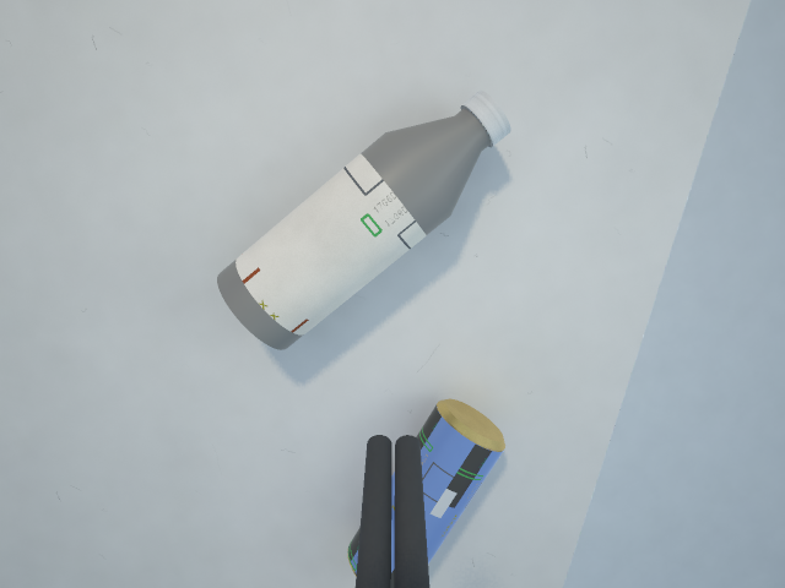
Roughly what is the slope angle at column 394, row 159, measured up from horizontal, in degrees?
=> 30°
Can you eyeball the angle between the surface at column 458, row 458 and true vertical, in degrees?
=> 77°
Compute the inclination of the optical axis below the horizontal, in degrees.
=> 78°
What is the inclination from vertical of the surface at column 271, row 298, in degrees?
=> 90°
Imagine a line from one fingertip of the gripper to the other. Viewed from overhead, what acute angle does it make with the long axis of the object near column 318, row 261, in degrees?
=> 39°
